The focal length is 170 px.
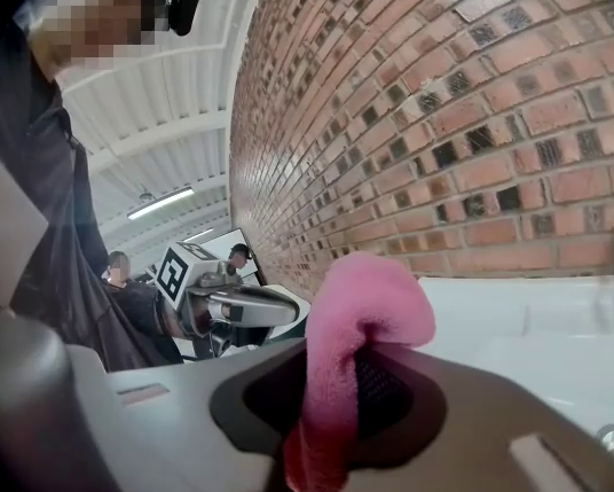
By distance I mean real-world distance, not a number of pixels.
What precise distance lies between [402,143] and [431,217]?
0.624 feet

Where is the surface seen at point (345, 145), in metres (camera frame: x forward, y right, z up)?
(0.497, 0.114, 0.320)

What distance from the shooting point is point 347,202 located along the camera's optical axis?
0.594 meters

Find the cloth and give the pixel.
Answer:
[351,333]

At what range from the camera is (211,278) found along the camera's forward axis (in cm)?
20.4

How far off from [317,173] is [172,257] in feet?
2.017

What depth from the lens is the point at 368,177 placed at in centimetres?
47.3

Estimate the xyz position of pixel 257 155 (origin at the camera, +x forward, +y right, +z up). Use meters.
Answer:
(1.217, -0.381, 0.673)

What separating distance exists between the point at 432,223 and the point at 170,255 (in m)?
0.501

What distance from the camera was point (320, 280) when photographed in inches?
42.35

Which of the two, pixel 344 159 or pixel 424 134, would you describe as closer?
pixel 424 134

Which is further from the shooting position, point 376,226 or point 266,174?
point 266,174

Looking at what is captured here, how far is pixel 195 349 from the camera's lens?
201 millimetres

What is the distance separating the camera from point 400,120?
32.2cm

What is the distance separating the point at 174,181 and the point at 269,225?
266.6 centimetres

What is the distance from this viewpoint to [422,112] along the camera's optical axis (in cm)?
27.2

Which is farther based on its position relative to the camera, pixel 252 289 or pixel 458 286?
pixel 458 286

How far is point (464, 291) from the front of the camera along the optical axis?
296mm
